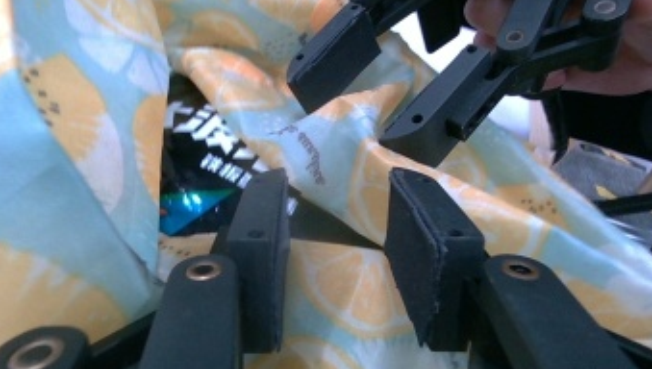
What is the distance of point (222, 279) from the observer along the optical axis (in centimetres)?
6.4

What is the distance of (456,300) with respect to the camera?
74mm

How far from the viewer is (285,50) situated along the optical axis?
0.183 meters

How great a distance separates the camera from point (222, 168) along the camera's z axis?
12.2cm

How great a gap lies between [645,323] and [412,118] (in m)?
0.069

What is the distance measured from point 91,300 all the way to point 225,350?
0.106ft

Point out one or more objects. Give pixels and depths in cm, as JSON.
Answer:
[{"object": "dark printed packet", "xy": [208, 168], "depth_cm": 12.0}]

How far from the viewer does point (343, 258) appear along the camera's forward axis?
0.328 feet

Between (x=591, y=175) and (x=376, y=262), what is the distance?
156.9 centimetres

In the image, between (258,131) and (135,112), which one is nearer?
(135,112)

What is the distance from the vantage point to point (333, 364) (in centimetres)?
9.0

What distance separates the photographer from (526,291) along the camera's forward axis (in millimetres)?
65

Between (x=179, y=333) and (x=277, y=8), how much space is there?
0.510ft

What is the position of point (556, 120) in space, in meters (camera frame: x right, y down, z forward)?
(0.185, -0.052, 0.347)

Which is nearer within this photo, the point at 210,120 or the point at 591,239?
the point at 591,239

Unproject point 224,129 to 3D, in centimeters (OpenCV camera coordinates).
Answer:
(-3.4, -1.8, 13.5)

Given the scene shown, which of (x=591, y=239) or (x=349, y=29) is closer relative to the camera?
(x=591, y=239)

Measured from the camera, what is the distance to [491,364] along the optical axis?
68mm
